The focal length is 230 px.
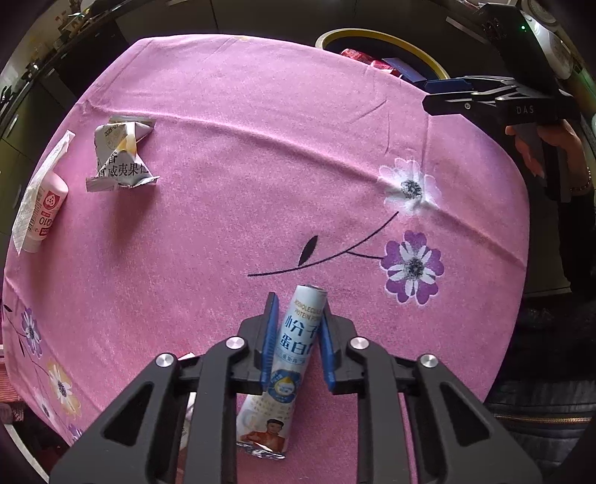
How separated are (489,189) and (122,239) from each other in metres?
0.30

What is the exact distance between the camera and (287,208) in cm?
13.8

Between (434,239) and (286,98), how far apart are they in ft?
0.51

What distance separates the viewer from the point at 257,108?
15.7cm

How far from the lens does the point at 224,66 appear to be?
0.17m

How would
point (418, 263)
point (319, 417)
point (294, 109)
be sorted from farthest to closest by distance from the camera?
point (294, 109)
point (418, 263)
point (319, 417)

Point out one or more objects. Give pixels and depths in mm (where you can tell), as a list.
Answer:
- pink flowered tablecloth (260, 167): 145 mm
- bin (372, 35)
- blue-and-white stick packet (294, 342): 95 mm
- pink tube (44, 201)
- crumpled silver wrapper (119, 156): 113 mm

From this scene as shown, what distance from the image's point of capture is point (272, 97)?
0.524ft

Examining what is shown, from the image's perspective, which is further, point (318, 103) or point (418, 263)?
point (318, 103)

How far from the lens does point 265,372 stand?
0.07 m

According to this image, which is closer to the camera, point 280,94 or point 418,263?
point 418,263

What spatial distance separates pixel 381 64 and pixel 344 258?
352 mm

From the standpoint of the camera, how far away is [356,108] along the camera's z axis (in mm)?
158

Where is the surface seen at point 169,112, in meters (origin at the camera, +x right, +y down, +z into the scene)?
(-0.114, -0.119, 0.159)

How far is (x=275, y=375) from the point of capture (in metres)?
0.09

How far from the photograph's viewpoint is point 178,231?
13.5 centimetres

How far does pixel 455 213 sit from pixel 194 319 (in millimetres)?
193

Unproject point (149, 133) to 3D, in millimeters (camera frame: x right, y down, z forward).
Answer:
(-129, -98, 154)
